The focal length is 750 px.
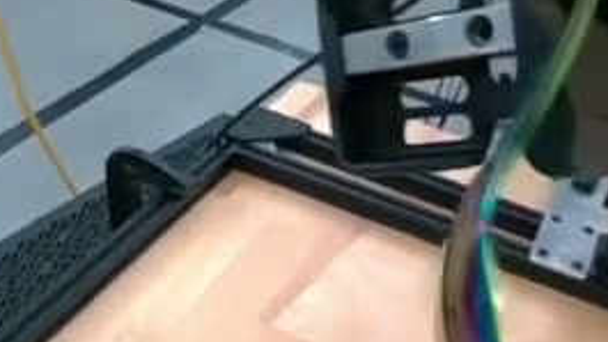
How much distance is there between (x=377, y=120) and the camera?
17.9 cm

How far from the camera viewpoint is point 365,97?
0.580 ft

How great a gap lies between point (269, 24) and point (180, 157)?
224.3 centimetres

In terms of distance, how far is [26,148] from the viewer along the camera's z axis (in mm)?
2124

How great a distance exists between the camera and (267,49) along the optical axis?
2.709 m

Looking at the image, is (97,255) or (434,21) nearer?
(434,21)

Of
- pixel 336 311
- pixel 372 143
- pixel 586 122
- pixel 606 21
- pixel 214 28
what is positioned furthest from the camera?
pixel 214 28

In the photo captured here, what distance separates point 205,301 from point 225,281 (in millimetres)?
27

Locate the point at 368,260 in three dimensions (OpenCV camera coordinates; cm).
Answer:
(5.4, 7.4, 61.2)

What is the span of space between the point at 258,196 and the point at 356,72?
0.505m

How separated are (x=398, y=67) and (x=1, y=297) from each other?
2.811 feet

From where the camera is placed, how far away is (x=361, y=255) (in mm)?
614

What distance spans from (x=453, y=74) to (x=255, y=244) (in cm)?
46.8

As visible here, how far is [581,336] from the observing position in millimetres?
556

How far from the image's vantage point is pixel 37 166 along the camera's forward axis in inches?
81.23

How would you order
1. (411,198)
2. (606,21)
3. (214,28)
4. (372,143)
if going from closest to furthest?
(606,21) → (372,143) → (411,198) → (214,28)

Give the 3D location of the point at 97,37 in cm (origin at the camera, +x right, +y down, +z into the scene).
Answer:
(-68.0, -43.7, 265.5)

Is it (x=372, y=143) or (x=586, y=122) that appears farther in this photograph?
(x=372, y=143)

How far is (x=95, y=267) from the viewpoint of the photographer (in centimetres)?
56.2

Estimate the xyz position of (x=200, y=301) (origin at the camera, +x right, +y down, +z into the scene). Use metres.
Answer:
(-0.075, 0.098, 0.558)

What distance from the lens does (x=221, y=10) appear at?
2.921 meters

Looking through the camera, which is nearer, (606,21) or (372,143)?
(606,21)

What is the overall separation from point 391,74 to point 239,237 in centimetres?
46.5
